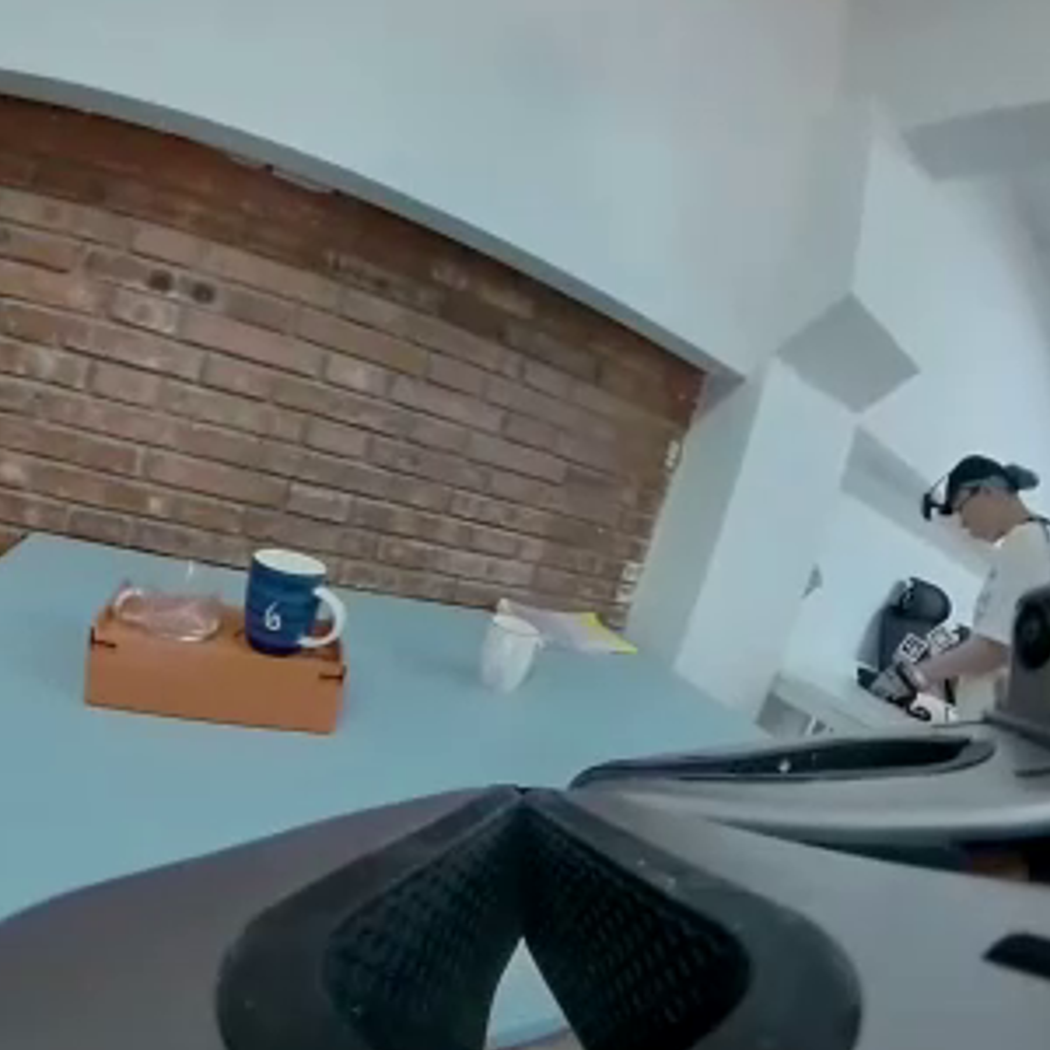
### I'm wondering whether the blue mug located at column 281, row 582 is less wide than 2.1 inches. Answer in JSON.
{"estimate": false}

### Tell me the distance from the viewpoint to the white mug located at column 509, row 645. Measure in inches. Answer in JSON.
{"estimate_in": 28.0}

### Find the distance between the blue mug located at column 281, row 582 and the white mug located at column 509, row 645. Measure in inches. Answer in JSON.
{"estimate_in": 13.4}

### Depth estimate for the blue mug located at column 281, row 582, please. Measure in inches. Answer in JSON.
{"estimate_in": 18.4}

